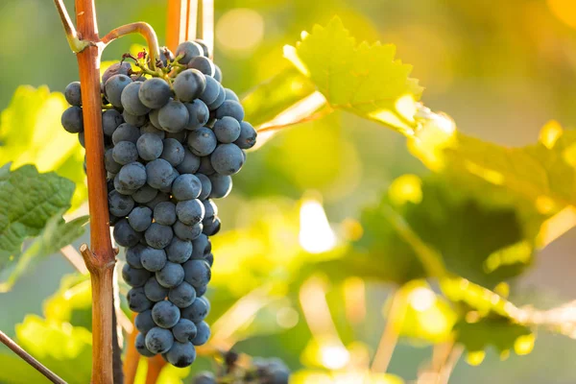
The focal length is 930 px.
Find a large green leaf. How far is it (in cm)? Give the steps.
Pixel: (358, 75)
Opposite edges: (301, 39), (415, 111)
Size in the image = sqrt((415 - 301)^2 + (111 - 39)^2) = 135 px
Actual size ≈ 8.2 cm
Depth = focal length * actual size / size in the image = 930 * 8.2 / 135 = 56.5 cm
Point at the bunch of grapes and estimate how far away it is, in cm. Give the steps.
Pixel: (168, 184)
Opposite edges: (165, 49), (171, 363)
Size in the image = sqrt((171 - 165)^2 + (363 - 49)^2) = 314 px
Actual size ≈ 17.0 cm
Depth = focal length * actual size / size in the image = 930 * 17.0 / 314 = 50.4 cm
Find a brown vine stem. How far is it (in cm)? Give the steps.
Pixel: (136, 30)
Opposite edges: (111, 30), (159, 49)
Size in the image = sqrt((159 - 111)^2 + (49 - 30)^2) = 52 px
Actual size ≈ 2.7 cm
Depth = focal length * actual size / size in the image = 930 * 2.7 / 52 = 48.3 cm
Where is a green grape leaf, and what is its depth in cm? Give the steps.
Pixel: (444, 232)
Opposite edges: (363, 219), (532, 248)
Size in the image = sqrt((532 - 363)^2 + (248 - 219)^2) = 171 px
Actual size ≈ 13.6 cm
Depth = focal length * actual size / size in the image = 930 * 13.6 / 171 = 74.0 cm
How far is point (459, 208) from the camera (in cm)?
73.7
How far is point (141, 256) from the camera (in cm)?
51.2
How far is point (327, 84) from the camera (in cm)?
58.1
